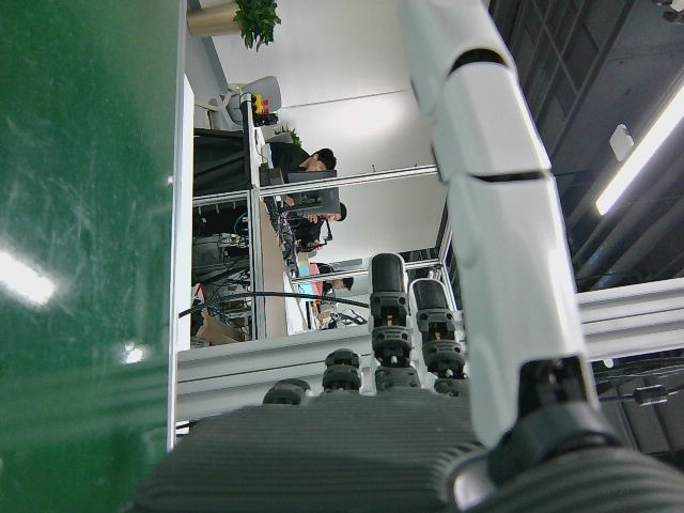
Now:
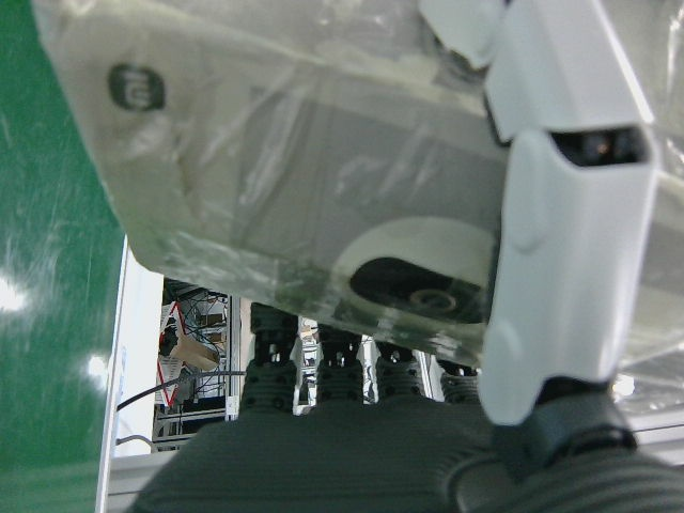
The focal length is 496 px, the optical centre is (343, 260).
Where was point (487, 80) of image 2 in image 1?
moved
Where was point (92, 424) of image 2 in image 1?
[161, 280]
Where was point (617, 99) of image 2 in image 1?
moved
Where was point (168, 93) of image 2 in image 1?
out of view
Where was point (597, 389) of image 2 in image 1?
on the gripper
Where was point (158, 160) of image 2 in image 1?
out of view
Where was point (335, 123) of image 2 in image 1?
out of view
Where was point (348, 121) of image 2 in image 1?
out of view
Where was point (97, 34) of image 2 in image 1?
out of view
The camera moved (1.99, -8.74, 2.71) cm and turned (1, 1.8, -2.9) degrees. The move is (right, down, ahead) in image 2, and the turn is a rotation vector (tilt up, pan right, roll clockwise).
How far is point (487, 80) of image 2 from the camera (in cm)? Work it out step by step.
Match in image 1: it moved, so can't triangulate
Depth by eye ≈ 7.7 cm
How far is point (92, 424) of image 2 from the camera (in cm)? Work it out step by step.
Match in image 1: (161, 280)
Lens distortion: small
With the camera's turn undone = (161, 280) rotated by (-1, -1.8, 2.9) degrees = (142, 279)
Shift in y = 279 − 424 = -145 px
Pixels from centre = 279 − 260 = 19 px
Depth = (focal length × move down − pixels from centre × move ahead) / shift = (496 × (-8.74) − 19 × 2.71) / (-145) = (-4335.04 − 51.49) / (-145) = -4386.53 / (-145) = 30.3 cm
